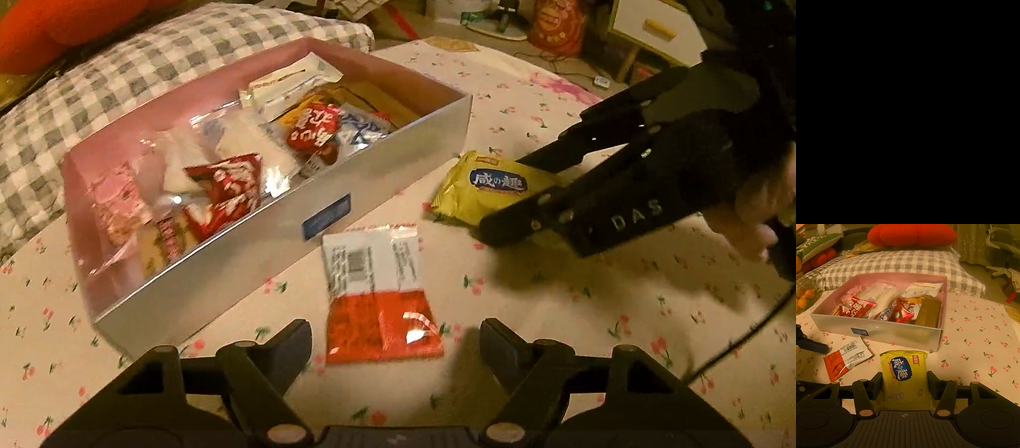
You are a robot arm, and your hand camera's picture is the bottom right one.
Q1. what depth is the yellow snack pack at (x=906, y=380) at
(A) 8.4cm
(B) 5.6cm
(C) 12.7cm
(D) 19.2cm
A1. C

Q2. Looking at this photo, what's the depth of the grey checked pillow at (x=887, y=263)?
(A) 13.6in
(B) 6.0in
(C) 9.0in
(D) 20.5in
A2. A

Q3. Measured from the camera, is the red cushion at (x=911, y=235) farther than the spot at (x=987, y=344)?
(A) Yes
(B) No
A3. A

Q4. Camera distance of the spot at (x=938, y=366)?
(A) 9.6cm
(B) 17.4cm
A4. B

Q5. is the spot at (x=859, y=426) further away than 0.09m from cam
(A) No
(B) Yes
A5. A

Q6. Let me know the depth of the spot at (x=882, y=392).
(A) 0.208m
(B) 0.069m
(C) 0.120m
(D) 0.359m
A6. C

